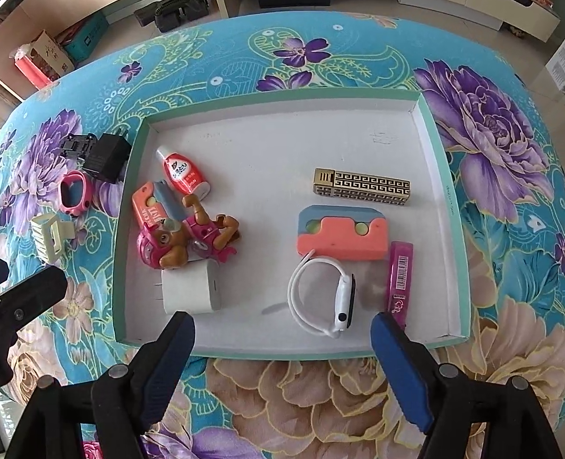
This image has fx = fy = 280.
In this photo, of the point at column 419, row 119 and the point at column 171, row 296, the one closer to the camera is the point at column 171, row 296.
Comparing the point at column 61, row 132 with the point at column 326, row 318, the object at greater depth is the point at column 61, row 132.
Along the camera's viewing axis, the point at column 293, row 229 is 0.23 m out.
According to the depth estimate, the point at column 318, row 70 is 0.27 m from the camera.
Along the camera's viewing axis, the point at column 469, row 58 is 0.26 m out.
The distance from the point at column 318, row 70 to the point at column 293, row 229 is 0.19 m.
